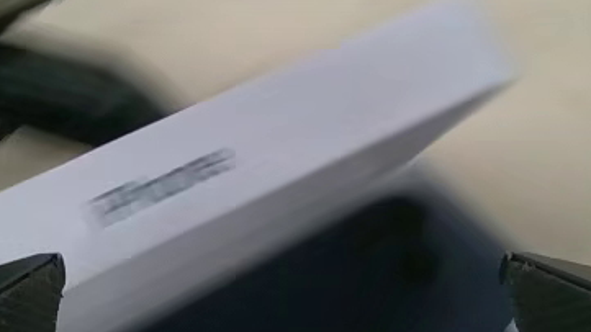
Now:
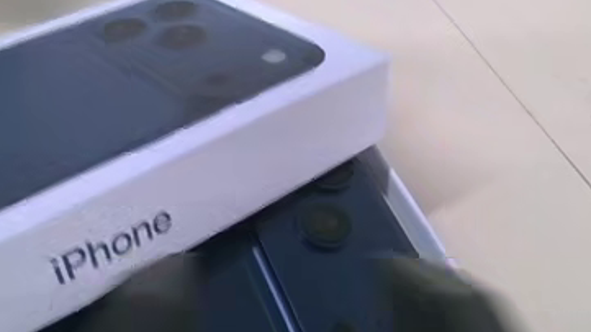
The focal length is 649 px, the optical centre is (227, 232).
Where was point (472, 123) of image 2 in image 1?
[537, 122]
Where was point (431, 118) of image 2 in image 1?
[497, 129]
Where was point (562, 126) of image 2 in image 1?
out of view
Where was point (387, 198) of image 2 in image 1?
[480, 217]
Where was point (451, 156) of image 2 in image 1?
[526, 159]
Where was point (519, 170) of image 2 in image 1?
out of view
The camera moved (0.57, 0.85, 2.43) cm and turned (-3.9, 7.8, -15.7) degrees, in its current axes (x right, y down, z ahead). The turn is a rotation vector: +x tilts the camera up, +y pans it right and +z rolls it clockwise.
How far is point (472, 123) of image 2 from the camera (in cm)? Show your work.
Same point in image 1: (537, 122)
Lens distortion: small
Without the rotation = (537, 122) rotated by (3.9, -7.8, 15.7) degrees = (460, 157)
Shift in y = 157 − 123 = 34 px
Pixels from centre = 157 − 232 = -75 px
Depth = (focal length × move down − pixels from centre × move ahead) / shift = (649 × 0.85 − (-75) × 2.43) / 34 = (551.65 − (-182.25)) / 34 = 733.9 / 34 = 21.6 cm
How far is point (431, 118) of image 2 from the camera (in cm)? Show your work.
Same point in image 1: (497, 129)
Lens distortion: small
Without the rotation = (497, 129) rotated by (3.9, -7.8, 15.7) degrees = (424, 152)
Shift in y = 152 − 118 = 34 px
Pixels from centre = 152 − 232 = -80 px
Depth = (focal length × move down − pixels from centre × move ahead) / shift = (649 × 0.85 − (-80) × 2.43) / 34 = (551.65 − (-194.4)) / 34 = 746.05 / 34 = 21.9 cm
